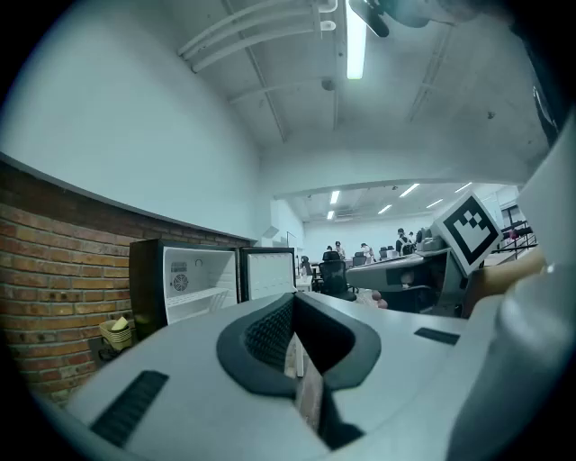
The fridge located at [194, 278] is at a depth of 0.6 m.
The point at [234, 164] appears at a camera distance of 1.5 m.
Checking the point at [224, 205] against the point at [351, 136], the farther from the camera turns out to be the point at [351, 136].
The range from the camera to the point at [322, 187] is 2.1 m.
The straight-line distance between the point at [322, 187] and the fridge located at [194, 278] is 2.0 m.
